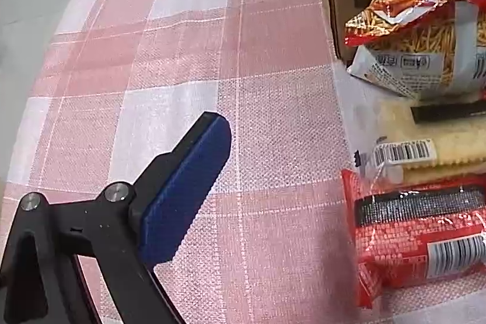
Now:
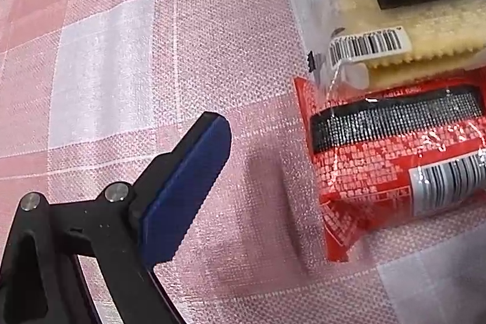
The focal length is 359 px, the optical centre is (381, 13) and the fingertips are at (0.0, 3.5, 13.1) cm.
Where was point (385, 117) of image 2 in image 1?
[413, 205]
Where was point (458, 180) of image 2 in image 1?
[463, 253]
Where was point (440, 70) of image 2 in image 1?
[457, 173]
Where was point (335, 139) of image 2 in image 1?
[374, 218]
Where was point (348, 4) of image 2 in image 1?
[389, 116]
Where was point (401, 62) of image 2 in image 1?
[428, 166]
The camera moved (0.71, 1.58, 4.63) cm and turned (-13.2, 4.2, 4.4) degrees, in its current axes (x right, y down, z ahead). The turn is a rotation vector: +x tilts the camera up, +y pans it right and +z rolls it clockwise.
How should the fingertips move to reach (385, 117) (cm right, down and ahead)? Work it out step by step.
Same point in image 1: (413, 205)
Lens distortion: too large to triangulate
Depth ≈ 12.3 cm
Right of the camera ≈ 0.2 cm
Down from the camera ≈ 3.7 cm
From the fingertips = (right, down, depth) - fingertips = (0.2, 3.7, 12.3) - (0.0, 3.5, 13.1) = (0.2, 0.2, -0.8) cm
Would closing now pinch that exact spot? yes
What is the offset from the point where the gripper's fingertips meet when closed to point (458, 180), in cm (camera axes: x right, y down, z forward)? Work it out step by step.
Same point in image 1: (463, 253)
Lens distortion: too large to triangulate
Depth ≈ 11.4 cm
Right of the camera ≈ 2.7 cm
Down from the camera ≈ 5.8 cm
From the fingertips = (right, down, depth) - fingertips = (2.7, 5.8, 11.4) - (0.0, 3.5, 13.1) = (2.7, 2.3, -1.7) cm
Would closing now pinch that exact spot? maybe
